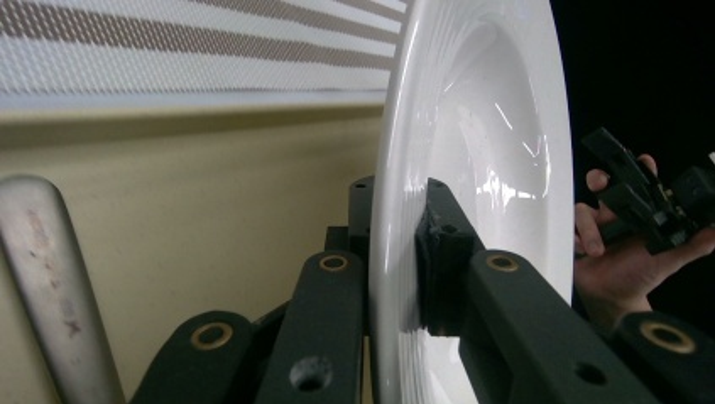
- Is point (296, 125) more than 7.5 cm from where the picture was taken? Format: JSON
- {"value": true}
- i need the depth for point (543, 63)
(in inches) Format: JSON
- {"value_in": 7.2}
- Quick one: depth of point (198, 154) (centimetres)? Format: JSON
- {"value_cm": 12.3}
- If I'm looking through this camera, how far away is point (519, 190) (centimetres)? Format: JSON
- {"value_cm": 20.0}
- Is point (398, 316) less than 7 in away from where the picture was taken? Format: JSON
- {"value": true}
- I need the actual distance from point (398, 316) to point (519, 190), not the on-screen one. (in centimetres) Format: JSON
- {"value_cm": 15.2}
